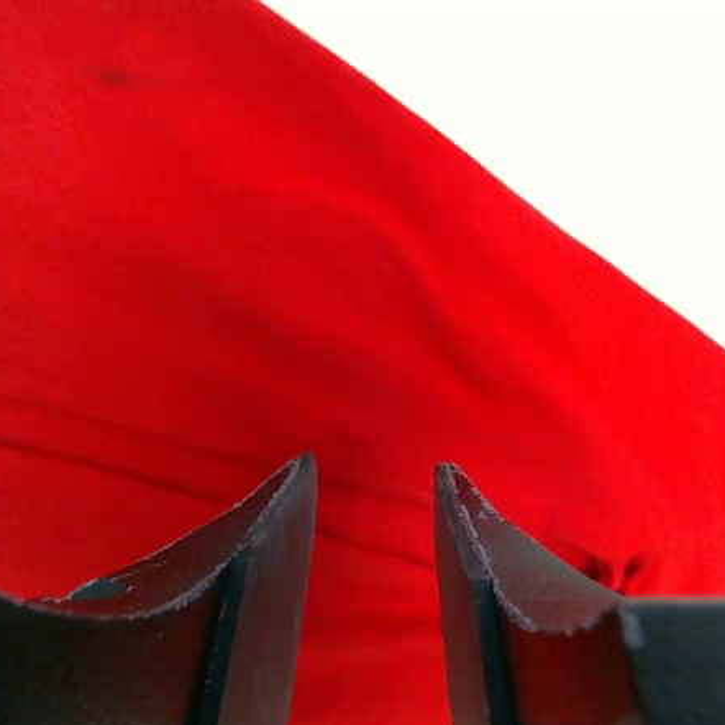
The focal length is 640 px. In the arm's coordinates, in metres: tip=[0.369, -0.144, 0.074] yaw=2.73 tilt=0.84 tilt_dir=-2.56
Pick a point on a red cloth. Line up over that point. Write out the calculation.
Red cloth: at (181, 258)
Going straight down, the gripper lands at: (281, 420)
Error right in the image ≈ -0.028 m
Error up in the image ≈ 0.049 m
Image right, in the arm's axes = (cos(yaw), sin(yaw)) = (cos(2.73), sin(2.73)) = (-0.916, 0.400)
Image up, in the arm's axes = (-sin(yaw), cos(yaw)) = (-0.400, -0.916)
Move = error right × image right + error up × image up = -0.028 × (-0.916, 0.400) + 0.049 × (-0.400, -0.916) = (0.006, -0.056) m
New position = tip + move = (0.369, -0.144) + (0.006, -0.056) = (0.375, -0.200) m
Length of the move = √(0.006² + (-0.056)²) = 0.056 m
Already lined up (within 0.02 m)? 0.056 ≥ 0.02, so no
